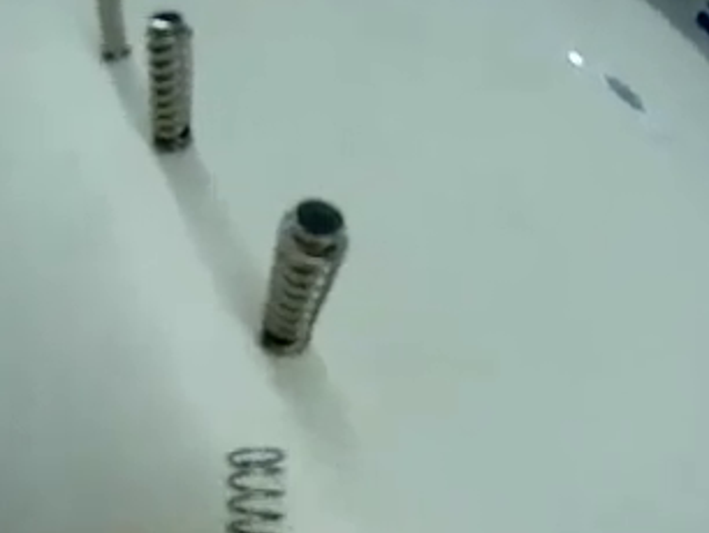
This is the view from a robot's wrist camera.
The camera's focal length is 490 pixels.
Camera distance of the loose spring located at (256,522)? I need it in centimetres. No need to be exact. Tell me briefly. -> From the lens, the loose spring located at (256,522) is about 12 centimetres away.
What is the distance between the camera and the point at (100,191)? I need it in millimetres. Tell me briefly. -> The depth of the point at (100,191) is 162 millimetres.
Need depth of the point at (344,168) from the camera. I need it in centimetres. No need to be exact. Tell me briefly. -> From the lens, the point at (344,168) is about 20 centimetres away.
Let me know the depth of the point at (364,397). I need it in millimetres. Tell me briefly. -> The estimated depth of the point at (364,397) from the camera is 146 millimetres.
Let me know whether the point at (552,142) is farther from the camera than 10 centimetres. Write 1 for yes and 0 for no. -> 1
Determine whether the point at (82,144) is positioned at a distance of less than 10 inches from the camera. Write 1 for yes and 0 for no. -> 1
